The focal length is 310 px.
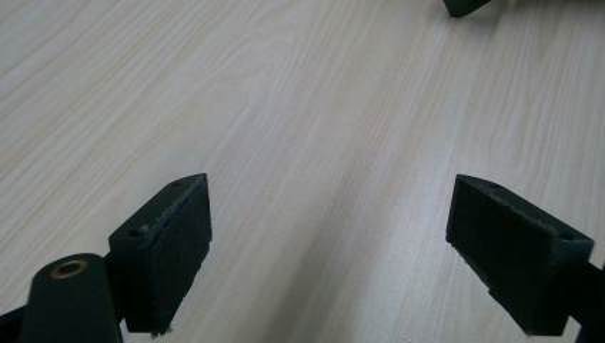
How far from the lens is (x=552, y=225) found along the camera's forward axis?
65mm

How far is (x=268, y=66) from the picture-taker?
0.660 feet

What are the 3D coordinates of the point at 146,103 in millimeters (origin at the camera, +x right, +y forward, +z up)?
(-93, 184, 41)

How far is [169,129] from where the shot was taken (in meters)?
0.179

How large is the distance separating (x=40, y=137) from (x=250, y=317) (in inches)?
5.99

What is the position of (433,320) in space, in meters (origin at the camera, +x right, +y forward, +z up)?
(0.063, 0.149, -0.072)

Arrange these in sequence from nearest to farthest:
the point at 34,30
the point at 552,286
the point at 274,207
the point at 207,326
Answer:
the point at 552,286 → the point at 207,326 → the point at 274,207 → the point at 34,30

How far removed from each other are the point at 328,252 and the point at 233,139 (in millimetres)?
83

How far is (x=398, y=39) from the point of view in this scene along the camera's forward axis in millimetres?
220

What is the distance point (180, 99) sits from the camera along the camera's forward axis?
187 mm

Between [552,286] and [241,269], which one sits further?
[241,269]

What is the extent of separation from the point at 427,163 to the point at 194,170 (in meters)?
0.133

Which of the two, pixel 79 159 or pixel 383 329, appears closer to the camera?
pixel 383 329

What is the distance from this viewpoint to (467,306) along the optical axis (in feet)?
0.503

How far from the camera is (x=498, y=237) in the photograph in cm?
7.7

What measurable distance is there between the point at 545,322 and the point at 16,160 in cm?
23.2

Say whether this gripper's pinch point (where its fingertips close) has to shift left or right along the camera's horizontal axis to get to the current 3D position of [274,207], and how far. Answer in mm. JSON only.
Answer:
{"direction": "left", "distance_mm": 24}

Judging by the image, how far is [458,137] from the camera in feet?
0.625

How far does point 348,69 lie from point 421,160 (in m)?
0.077

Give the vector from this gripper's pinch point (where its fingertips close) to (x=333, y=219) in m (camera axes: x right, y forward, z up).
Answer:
(0.007, 0.052, -0.018)

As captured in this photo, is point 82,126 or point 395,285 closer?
point 395,285

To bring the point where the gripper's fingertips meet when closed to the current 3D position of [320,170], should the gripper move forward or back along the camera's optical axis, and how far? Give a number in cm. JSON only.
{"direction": "forward", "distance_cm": 6.2}

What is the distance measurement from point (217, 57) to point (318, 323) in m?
0.168

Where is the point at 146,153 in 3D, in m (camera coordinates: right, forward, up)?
(-0.087, 0.172, 0.010)

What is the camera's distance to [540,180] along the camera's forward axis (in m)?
0.183

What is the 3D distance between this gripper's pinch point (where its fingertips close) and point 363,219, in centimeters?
6.1

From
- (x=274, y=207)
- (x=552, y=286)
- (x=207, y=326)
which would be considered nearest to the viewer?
(x=552, y=286)
